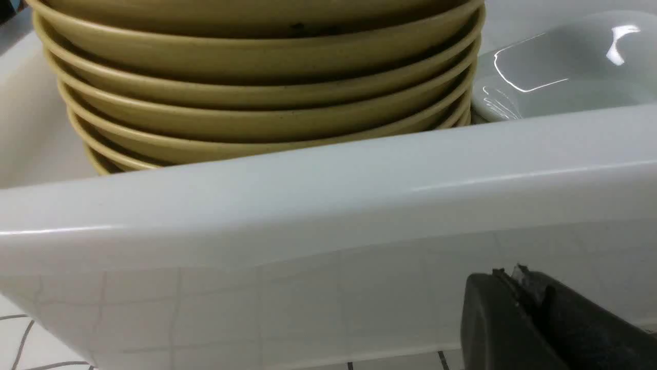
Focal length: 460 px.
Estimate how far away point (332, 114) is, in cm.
16.0
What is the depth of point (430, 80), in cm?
17.6
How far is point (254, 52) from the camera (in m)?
0.145
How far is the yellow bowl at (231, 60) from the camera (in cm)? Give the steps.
Actual size ≈ 13.0 cm
Edges: (72, 42), (443, 42)
Size in pixels = 443 − 72 = 371 px
Distance from the camera = focal length × actual size ÷ size in pixels = 460 × 13.0 ÷ 371 = 16.1 cm
